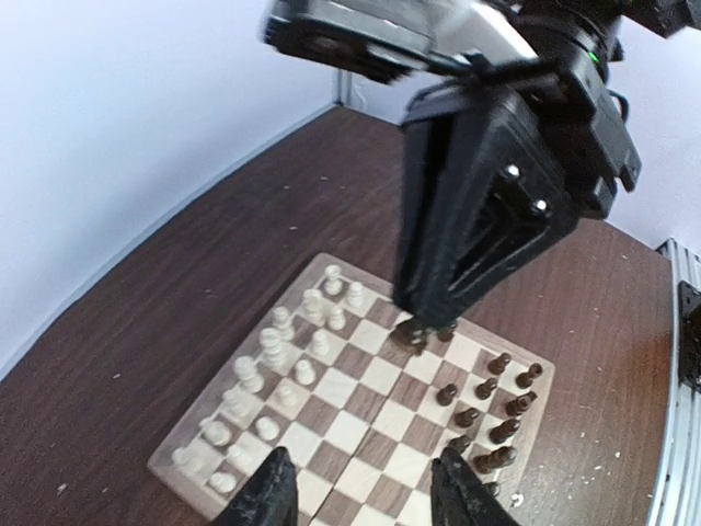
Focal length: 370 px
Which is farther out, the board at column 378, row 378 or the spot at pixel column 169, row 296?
the spot at pixel column 169, row 296
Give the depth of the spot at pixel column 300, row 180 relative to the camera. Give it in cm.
The camera is 53.2cm from the spot at pixel column 300, row 180.
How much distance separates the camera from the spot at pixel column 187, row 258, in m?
The depth is 0.429m.
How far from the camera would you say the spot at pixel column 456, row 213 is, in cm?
Close to 12.2cm.
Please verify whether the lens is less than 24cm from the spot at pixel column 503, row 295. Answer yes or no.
No
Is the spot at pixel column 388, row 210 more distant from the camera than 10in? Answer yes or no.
Yes
